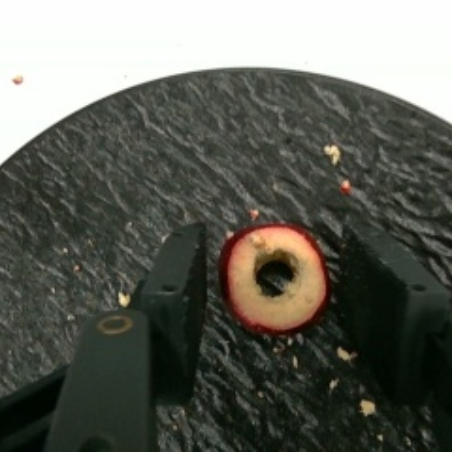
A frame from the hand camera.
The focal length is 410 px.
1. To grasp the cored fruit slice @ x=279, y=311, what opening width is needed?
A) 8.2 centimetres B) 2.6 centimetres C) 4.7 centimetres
B
